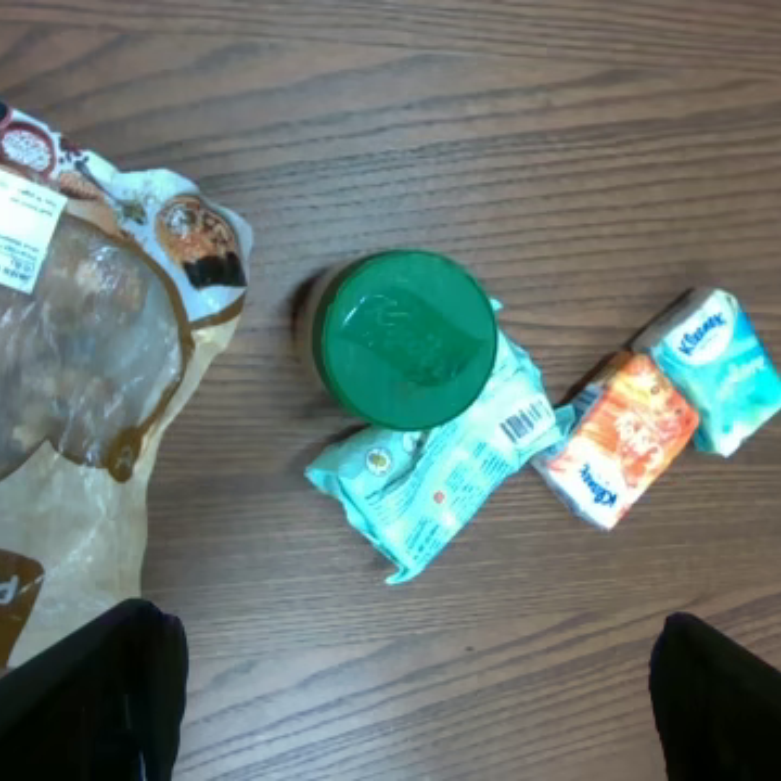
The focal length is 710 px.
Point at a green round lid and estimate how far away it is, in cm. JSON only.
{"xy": [404, 333], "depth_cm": 25.0}
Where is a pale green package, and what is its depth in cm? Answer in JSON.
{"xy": [411, 480], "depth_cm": 30.8}
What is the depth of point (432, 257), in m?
0.249
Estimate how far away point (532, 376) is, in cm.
33.9
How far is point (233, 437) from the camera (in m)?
0.323
